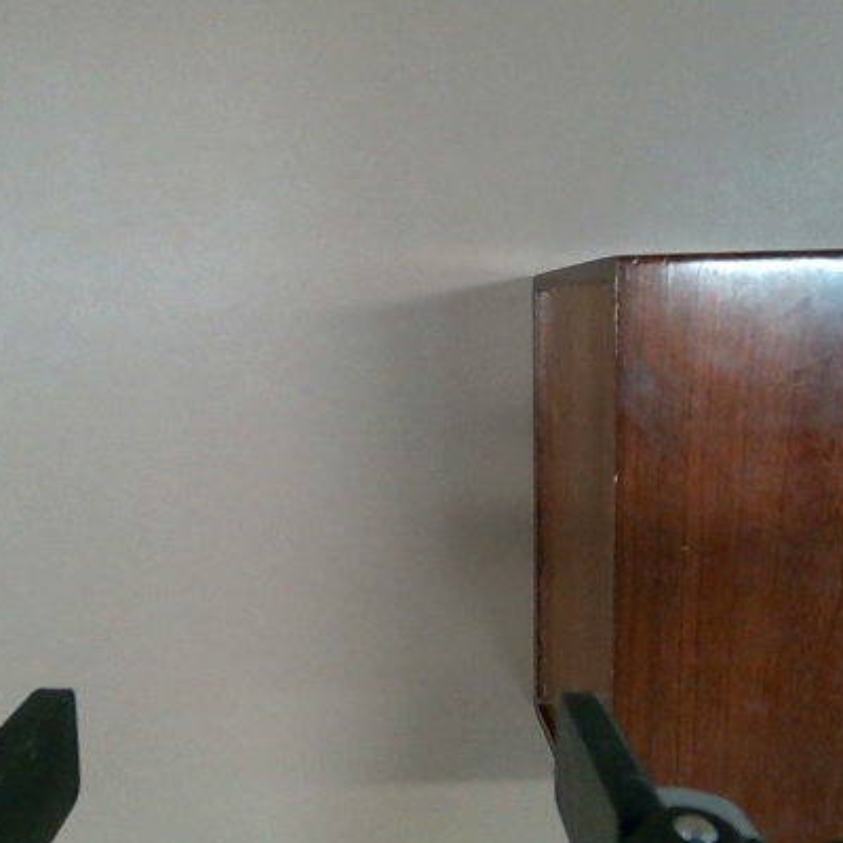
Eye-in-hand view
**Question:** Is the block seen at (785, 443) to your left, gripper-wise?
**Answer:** no

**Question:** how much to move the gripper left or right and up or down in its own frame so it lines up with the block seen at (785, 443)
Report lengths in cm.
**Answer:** right by 22.5 centimeters, up by 3.1 centimeters

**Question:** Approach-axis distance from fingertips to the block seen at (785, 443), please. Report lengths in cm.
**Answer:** 25.8 centimeters

